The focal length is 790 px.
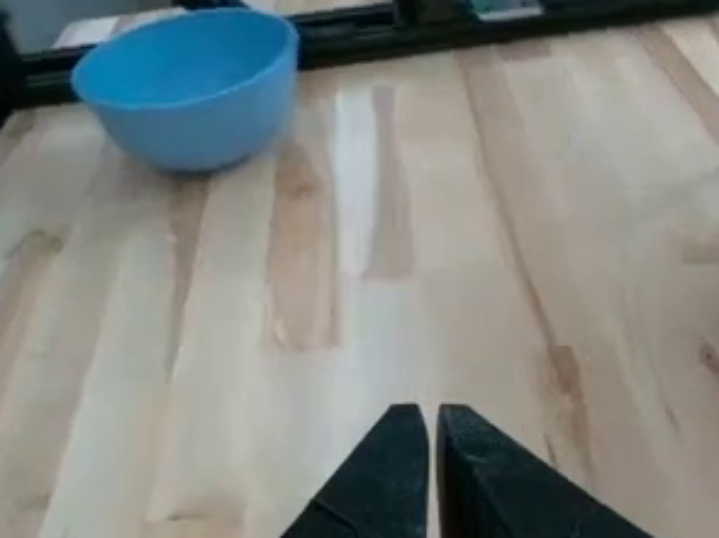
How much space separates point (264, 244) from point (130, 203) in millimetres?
115

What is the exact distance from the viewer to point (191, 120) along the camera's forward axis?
487mm

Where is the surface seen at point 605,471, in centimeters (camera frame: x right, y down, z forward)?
(10.2, 8.4, 32.2)

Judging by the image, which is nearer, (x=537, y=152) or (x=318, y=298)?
(x=318, y=298)

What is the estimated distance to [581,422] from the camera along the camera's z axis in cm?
34.3

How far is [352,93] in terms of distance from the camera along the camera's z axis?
61.5cm

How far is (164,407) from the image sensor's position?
1.247ft

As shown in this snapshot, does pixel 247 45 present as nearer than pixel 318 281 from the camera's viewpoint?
No

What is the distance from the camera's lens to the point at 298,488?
33.4 centimetres

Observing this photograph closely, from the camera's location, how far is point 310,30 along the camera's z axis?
0.678 m

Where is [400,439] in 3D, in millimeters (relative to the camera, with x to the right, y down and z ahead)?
(5, 20, 91)

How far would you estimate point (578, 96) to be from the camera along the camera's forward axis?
22.49 inches

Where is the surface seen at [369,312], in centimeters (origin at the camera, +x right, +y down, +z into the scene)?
(0.5, 2.3, 41.7)

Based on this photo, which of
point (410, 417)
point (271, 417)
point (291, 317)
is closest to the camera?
point (410, 417)

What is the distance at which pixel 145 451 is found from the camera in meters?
0.361

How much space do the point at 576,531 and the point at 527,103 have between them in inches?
20.89

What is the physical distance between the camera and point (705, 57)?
23.32 inches

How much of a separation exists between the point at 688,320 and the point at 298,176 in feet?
0.864

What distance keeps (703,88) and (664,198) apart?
14.2 centimetres

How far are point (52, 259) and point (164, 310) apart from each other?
0.101 m

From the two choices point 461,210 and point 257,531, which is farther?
point 461,210

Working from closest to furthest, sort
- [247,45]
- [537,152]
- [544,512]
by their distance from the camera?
[544,512] < [537,152] < [247,45]

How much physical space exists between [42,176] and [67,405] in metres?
0.242
